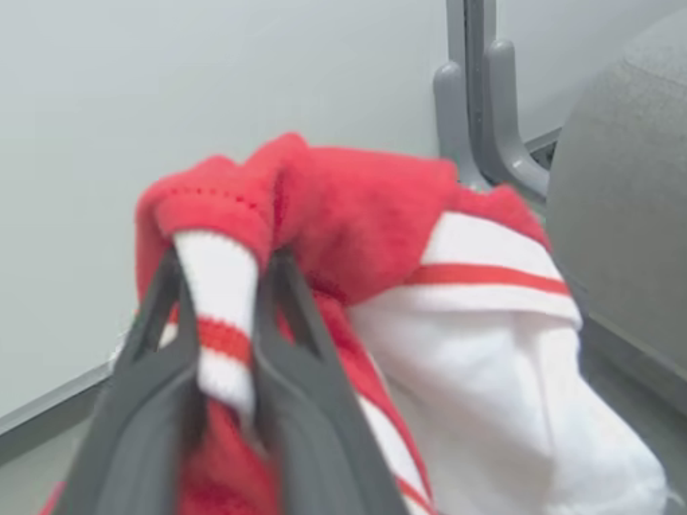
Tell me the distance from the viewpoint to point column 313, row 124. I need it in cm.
72.0 cm
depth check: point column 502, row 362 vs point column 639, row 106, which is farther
Point column 639, row 106
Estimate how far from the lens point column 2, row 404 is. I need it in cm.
65.8 cm
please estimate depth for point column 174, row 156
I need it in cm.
63.6 cm
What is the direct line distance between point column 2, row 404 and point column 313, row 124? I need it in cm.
45.0 cm
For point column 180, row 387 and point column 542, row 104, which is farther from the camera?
Point column 542, row 104
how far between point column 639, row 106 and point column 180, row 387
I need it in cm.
51.8 cm
